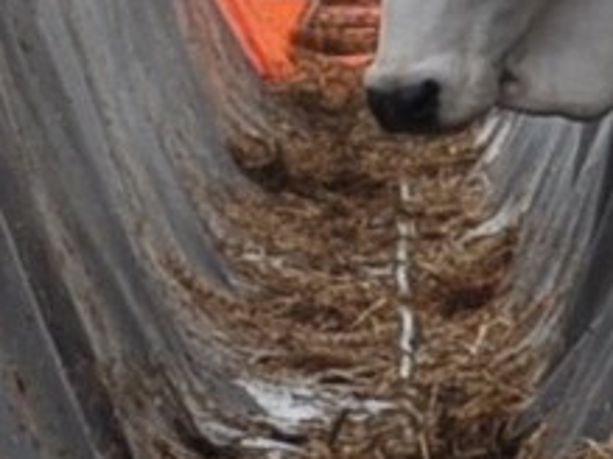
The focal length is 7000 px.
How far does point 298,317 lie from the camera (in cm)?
2051

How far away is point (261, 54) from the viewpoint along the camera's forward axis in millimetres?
37380

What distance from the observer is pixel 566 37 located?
15.9 m

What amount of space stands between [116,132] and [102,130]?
94 centimetres

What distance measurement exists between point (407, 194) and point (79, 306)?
33.8ft

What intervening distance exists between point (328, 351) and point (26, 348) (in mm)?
5427

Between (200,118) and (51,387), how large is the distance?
13127 millimetres

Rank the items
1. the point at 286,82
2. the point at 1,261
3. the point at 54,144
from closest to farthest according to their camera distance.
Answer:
the point at 1,261
the point at 54,144
the point at 286,82

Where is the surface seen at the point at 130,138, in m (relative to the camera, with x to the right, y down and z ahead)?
(-0.56, -0.29, 22.07)

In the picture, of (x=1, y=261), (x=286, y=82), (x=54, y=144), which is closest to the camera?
(x=1, y=261)

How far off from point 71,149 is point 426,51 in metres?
3.24

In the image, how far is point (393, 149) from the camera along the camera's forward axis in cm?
2863

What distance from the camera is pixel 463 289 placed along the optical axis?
67.7 ft

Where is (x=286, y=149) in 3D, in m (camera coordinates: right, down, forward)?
(-0.08, -0.33, 28.69)

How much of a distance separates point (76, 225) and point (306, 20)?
24.4 metres

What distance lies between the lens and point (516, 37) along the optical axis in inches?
621

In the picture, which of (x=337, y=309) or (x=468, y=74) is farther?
(x=337, y=309)

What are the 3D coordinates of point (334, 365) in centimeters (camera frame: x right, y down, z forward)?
(8, 36, 1878)

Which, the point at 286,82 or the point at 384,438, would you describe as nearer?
the point at 384,438

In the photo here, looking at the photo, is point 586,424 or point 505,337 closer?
point 586,424

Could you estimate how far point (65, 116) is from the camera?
18937 mm

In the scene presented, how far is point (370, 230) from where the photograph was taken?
24275 mm

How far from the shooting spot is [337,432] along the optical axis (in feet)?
52.3
